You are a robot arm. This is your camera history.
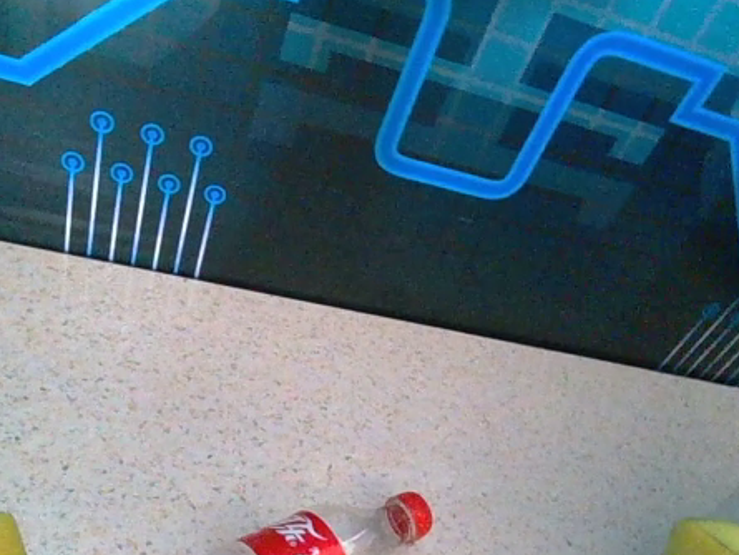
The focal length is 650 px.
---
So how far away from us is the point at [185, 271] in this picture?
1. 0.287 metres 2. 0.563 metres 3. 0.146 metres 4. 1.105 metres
2
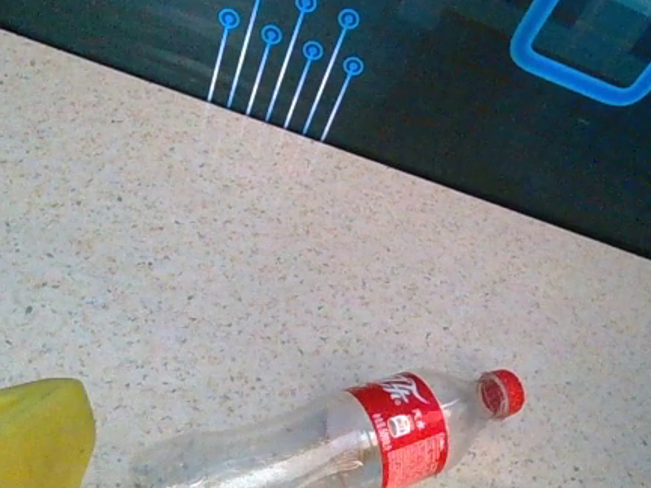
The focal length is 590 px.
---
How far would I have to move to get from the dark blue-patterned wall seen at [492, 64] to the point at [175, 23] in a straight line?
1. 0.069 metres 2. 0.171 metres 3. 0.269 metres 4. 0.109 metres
3
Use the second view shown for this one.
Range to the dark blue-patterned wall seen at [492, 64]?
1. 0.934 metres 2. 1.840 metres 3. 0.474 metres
3
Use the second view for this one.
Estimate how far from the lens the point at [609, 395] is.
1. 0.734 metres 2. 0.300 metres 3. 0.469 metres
3
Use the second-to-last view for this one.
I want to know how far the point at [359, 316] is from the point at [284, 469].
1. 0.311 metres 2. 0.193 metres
2
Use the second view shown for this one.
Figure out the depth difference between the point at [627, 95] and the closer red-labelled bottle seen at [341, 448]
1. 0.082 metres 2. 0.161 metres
2
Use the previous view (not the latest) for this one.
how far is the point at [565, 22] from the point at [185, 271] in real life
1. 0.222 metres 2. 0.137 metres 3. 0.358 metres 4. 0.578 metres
3
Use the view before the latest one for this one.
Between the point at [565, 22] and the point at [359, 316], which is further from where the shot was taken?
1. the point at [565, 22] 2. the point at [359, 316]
2
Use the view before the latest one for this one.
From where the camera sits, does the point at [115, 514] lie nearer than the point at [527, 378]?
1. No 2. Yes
2
